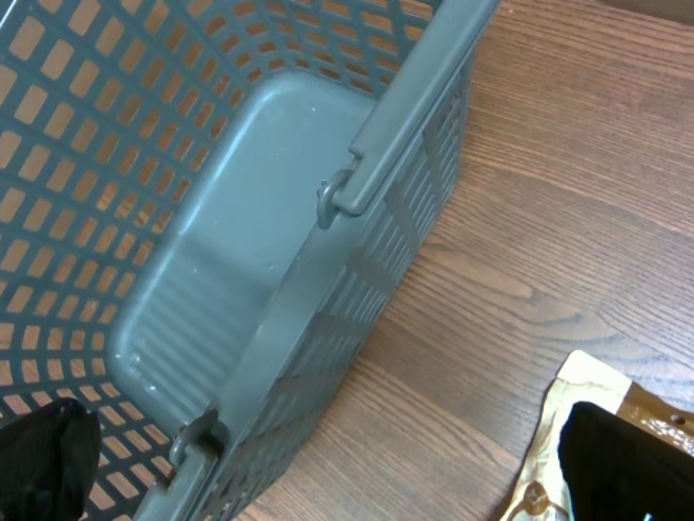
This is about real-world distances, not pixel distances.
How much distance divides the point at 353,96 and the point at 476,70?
119mm

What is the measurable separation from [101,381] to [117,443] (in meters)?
0.089

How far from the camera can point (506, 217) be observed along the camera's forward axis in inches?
16.33

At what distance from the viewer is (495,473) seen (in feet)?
1.233

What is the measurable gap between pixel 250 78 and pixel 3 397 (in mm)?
352

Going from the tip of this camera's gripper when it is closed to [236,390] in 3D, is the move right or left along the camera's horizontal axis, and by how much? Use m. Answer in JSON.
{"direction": "left", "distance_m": 0.031}

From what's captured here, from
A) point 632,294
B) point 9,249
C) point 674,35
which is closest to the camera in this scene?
point 9,249

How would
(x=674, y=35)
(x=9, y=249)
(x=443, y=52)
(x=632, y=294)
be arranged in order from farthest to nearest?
(x=674, y=35)
(x=632, y=294)
(x=9, y=249)
(x=443, y=52)

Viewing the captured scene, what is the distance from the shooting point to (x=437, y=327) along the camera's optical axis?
1.351 ft

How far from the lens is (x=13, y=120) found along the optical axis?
30.6 centimetres

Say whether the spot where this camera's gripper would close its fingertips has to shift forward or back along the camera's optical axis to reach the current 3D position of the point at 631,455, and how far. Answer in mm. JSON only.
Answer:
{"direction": "back", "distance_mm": 19}

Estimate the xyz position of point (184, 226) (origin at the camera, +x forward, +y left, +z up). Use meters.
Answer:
(0.471, 0.167, 0.035)

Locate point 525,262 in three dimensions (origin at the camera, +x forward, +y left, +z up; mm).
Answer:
(403, -149, -2)

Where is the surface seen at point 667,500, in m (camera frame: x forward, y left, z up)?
(0.069, -0.045, -0.034)

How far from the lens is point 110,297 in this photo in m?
0.445

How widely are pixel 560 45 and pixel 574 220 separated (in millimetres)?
164

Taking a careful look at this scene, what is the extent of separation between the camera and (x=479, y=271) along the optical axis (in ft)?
1.352

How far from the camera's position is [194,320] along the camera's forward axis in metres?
0.454

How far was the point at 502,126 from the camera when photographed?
0.432m

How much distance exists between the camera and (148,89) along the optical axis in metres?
0.377

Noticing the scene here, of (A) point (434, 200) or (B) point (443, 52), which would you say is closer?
(B) point (443, 52)

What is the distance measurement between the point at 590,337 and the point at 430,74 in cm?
30.4

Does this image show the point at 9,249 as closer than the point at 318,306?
No

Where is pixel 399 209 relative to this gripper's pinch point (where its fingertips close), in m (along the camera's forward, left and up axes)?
(0.146, -0.034, 0.060)

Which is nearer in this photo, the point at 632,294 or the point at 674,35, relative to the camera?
the point at 632,294

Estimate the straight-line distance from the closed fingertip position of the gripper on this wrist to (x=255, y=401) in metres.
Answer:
0.066

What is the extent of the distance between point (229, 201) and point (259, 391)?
0.341m
